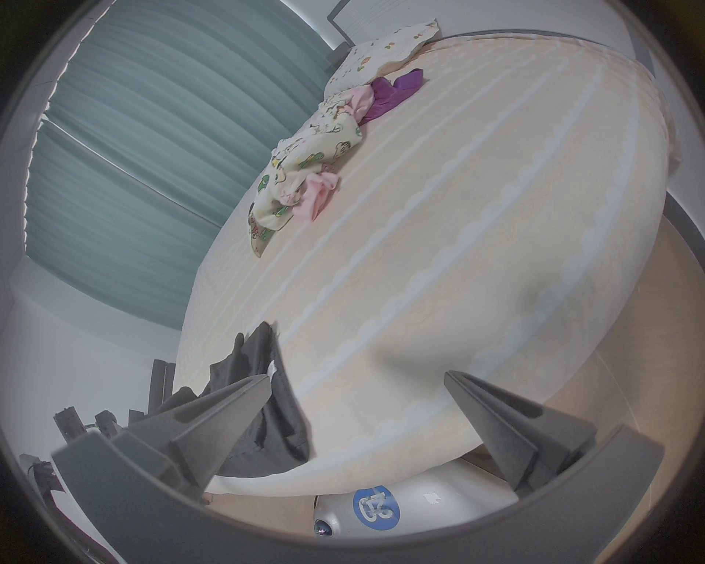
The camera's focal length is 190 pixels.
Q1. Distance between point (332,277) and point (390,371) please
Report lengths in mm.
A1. 124 mm or so.

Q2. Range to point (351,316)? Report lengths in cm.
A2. The camera is 18.0 cm from point (351,316).

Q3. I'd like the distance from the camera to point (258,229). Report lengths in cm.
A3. The depth is 36.6 cm.

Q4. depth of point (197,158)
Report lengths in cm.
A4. Close to 102.6 cm.

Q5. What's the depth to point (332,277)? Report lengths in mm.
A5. Point (332,277) sits about 220 mm away.

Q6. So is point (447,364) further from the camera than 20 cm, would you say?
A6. No

